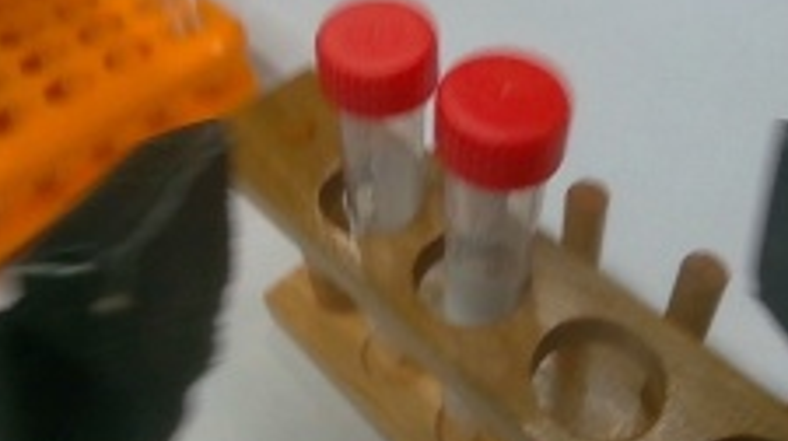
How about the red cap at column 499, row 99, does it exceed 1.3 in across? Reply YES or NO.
NO
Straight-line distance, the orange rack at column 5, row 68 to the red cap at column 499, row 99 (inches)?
8.7 in
